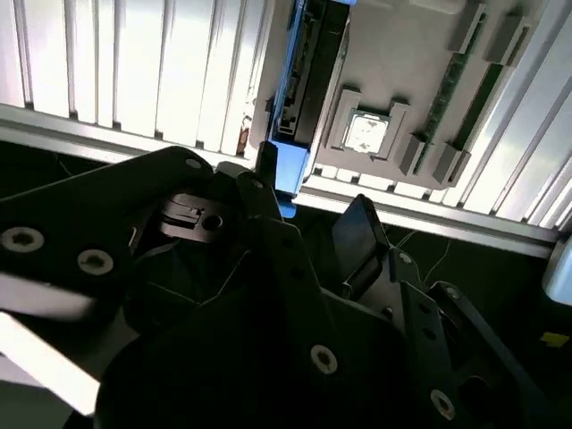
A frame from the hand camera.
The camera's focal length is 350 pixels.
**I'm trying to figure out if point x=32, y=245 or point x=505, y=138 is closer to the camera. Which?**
Point x=32, y=245

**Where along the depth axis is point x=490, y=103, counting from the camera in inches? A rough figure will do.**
Roughly 12 inches

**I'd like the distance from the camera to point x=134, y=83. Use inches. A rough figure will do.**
Roughly 12 inches

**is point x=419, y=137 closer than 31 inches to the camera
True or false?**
True

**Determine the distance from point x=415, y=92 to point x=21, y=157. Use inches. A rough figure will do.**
Roughly 54 inches

